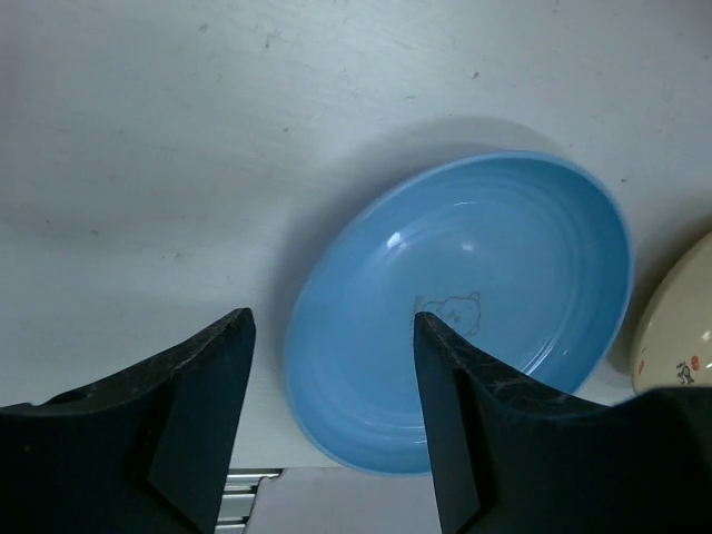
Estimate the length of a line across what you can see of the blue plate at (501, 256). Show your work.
True span ≈ 18.8 cm
Edges: (288, 399), (618, 215)
Apparent span = √((618 − 288)² + (399 − 215)²) = 378 px
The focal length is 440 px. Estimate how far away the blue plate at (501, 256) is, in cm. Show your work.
Depth = focal length × true span ÷ apparent span = 440 × 18.8 ÷ 378 = 21.9 cm
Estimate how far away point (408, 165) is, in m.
0.204
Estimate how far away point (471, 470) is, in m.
0.080
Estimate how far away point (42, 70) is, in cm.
15.0
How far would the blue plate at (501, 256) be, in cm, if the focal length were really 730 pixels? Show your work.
Depth = focal length × true span ÷ apparent span = 730 × 18.8 ÷ 378 = 36.3 cm
